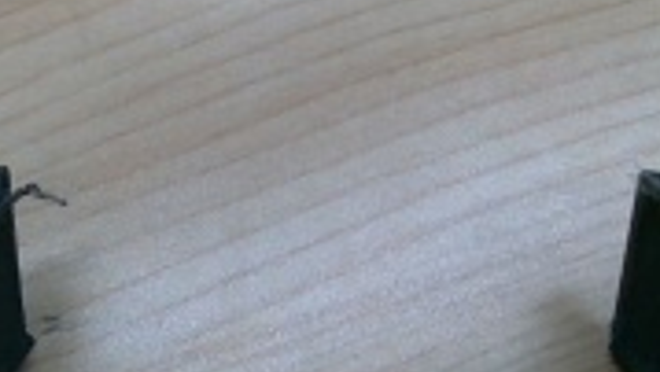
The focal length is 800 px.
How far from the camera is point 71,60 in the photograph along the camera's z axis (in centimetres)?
12.2

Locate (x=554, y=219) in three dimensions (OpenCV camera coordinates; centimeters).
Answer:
(3.1, 0.5, 11.7)

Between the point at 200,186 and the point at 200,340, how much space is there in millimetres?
23

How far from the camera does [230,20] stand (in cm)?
12.8

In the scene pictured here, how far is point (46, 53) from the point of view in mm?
122

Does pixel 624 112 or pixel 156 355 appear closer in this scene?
pixel 156 355

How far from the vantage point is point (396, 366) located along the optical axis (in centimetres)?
10.5

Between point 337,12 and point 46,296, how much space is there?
0.209ft

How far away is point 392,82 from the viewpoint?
12.5cm

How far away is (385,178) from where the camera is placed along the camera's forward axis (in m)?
0.117

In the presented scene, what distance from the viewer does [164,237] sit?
11.0cm

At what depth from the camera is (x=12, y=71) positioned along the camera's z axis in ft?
0.393

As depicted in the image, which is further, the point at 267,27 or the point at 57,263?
the point at 267,27

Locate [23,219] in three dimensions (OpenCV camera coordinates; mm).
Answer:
(-43, 5, 109)

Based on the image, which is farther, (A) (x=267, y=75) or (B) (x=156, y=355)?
(A) (x=267, y=75)

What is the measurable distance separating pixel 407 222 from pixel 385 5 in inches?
1.52

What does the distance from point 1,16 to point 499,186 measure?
0.082 m

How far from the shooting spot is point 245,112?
0.394 ft

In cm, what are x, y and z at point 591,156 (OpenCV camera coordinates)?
(3.8, -0.4, 12.2)

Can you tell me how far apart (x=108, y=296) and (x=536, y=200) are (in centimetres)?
6.2
